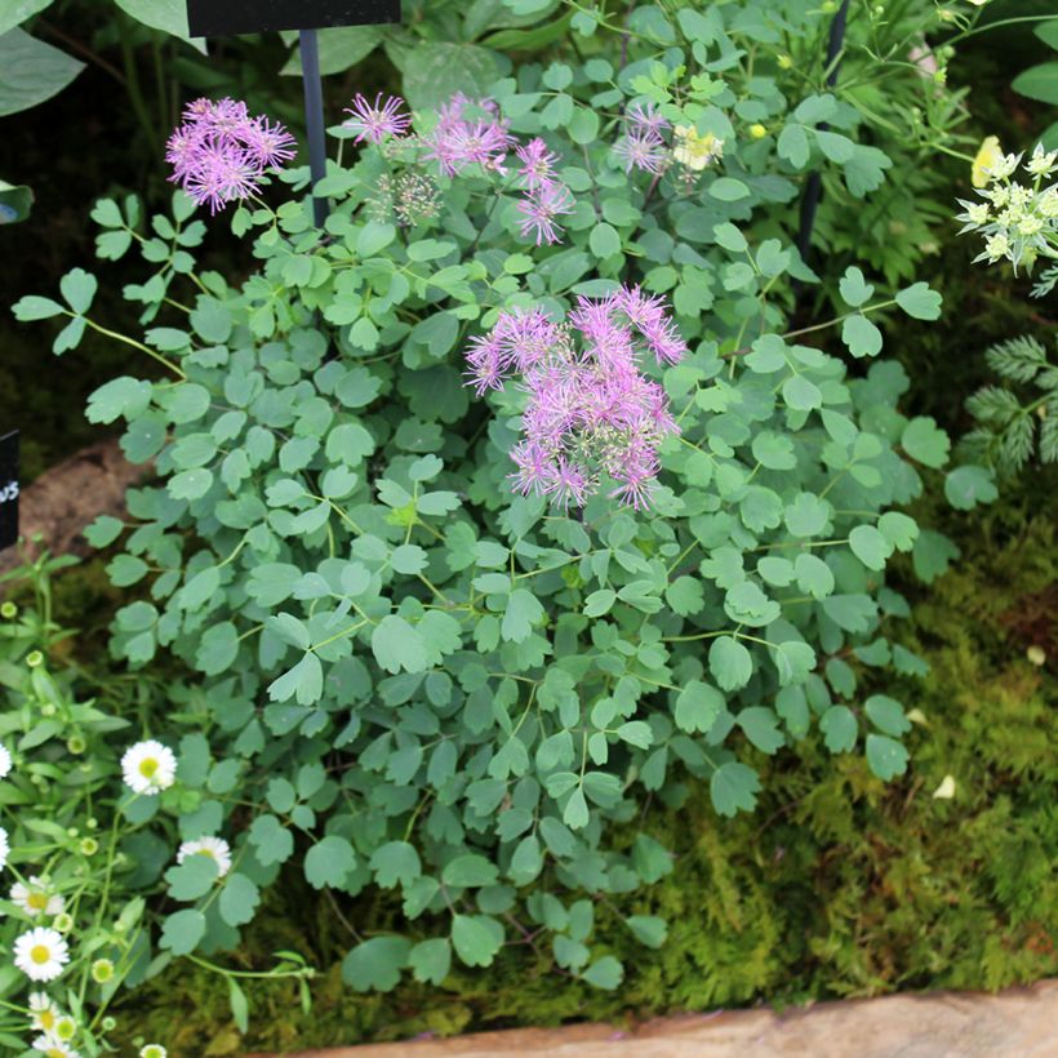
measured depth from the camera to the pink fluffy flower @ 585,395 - 75 centimeters
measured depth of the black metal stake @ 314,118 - 84 centimeters
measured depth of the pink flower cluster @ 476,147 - 83 centimeters
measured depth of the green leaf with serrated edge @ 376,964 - 87 centimeters
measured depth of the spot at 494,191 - 88 centimeters
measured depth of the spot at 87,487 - 105 centimeters
